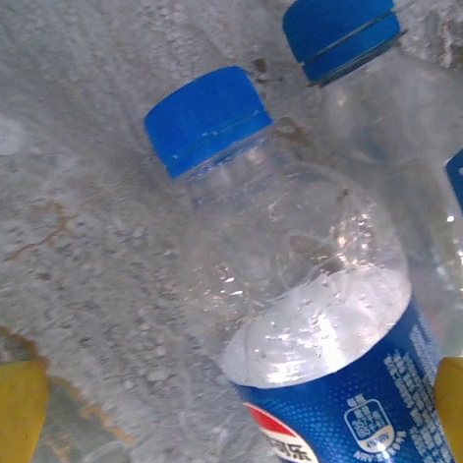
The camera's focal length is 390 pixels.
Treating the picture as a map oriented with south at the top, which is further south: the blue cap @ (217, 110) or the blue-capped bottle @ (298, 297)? the blue cap
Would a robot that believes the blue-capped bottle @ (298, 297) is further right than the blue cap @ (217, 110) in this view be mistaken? no
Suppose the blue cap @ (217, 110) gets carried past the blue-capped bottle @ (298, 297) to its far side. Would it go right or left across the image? right
